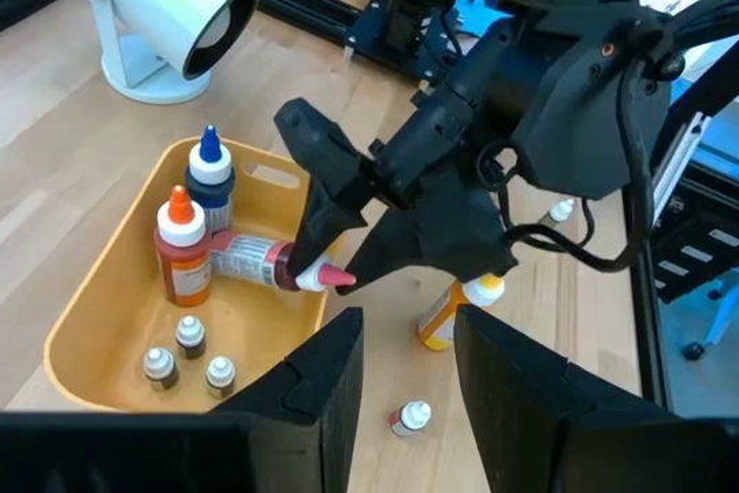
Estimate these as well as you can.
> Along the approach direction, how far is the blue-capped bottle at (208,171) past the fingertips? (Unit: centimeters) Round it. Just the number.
19
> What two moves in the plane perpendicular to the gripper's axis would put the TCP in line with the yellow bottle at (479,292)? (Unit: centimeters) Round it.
right: 7, down: 8
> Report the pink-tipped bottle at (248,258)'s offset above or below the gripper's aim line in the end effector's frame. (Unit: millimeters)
down: 58
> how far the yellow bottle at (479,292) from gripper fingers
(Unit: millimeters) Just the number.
211
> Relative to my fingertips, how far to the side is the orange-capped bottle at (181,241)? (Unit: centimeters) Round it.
left: 12
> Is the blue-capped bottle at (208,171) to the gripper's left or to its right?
left
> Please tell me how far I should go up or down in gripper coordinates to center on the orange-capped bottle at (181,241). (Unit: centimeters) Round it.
down: 3
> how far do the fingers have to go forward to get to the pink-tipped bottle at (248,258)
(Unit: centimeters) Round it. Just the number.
20
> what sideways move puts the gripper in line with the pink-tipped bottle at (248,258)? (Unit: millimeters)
left: 96
